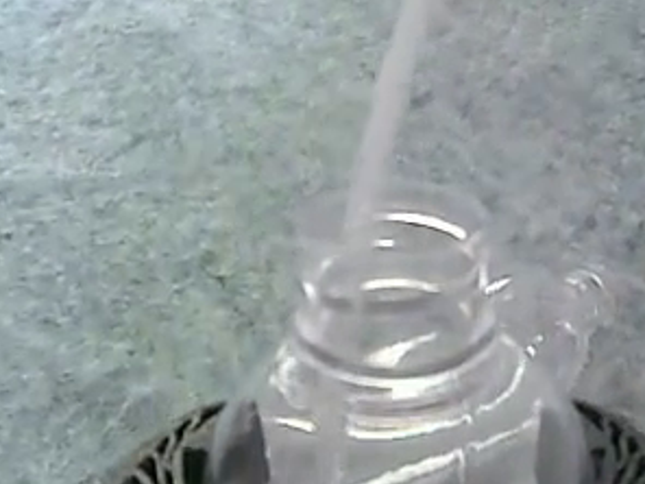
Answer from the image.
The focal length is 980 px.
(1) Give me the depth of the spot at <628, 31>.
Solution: About 422 millimeters.
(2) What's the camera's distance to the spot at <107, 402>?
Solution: About 305 millimeters.
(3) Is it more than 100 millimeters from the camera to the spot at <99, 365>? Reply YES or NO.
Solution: YES.
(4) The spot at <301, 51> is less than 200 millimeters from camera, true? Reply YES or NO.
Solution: NO.
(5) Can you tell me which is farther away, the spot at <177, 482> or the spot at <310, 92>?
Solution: The spot at <310, 92>.
